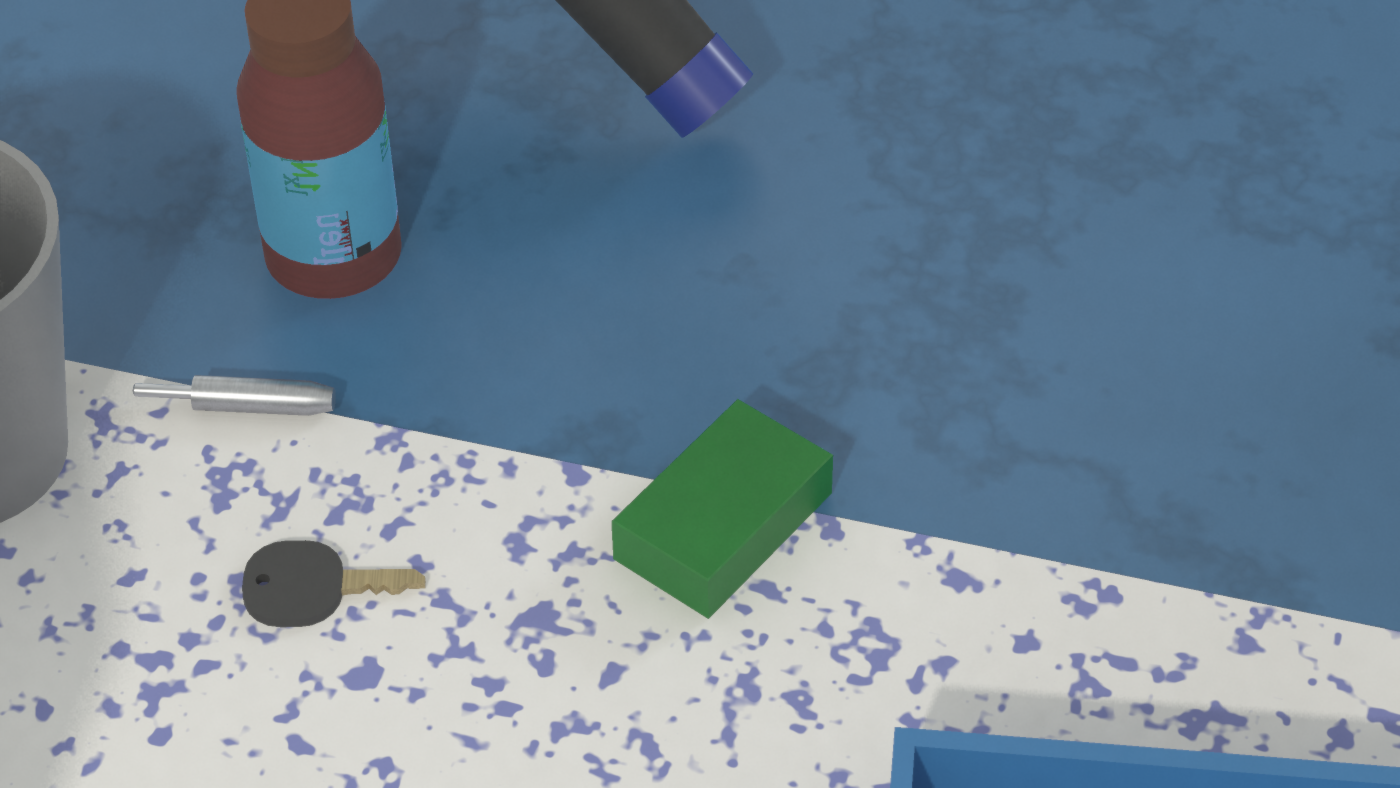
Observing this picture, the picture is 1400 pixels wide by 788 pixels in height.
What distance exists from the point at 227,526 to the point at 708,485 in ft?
0.451

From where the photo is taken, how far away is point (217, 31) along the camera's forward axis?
39.47 inches

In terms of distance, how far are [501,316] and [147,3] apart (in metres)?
0.188

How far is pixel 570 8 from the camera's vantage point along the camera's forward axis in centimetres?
93.7

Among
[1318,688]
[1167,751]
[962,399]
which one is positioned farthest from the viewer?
[962,399]

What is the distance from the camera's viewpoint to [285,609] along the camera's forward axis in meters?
0.841

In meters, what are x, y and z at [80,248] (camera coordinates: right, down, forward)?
(-0.190, -0.045, 0.938)

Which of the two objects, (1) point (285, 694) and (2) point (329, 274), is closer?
(1) point (285, 694)

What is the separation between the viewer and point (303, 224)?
0.900m

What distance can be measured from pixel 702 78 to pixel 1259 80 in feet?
0.608

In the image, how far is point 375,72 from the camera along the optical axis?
884 mm

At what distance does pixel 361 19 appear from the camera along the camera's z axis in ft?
3.300

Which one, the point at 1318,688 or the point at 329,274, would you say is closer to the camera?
the point at 1318,688

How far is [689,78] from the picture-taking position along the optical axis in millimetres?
935

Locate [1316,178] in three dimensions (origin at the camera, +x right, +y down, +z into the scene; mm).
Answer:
(192, -67, 953)

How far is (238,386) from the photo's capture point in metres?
0.886

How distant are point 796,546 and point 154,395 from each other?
0.194 metres
